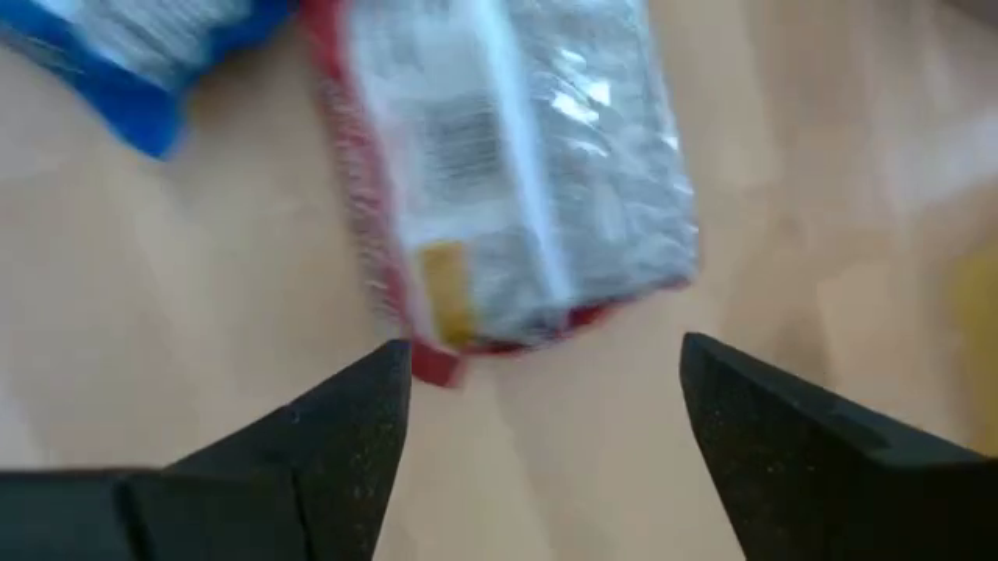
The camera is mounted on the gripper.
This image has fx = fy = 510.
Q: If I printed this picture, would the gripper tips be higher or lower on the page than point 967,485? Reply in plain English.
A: In the picture, the gripper tips appear higher than point 967,485.
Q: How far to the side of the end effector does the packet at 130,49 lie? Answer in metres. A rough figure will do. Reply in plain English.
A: I need to move sideways to line up with the packet at 130,49, and the move is 0.11 metres left.
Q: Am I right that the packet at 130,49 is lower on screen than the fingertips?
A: No.
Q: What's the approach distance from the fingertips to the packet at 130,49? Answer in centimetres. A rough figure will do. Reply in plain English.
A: Ignoring sideways offset, the packet at 130,49 is ahead of the fingertips along the gripper's axis by 5 centimetres.
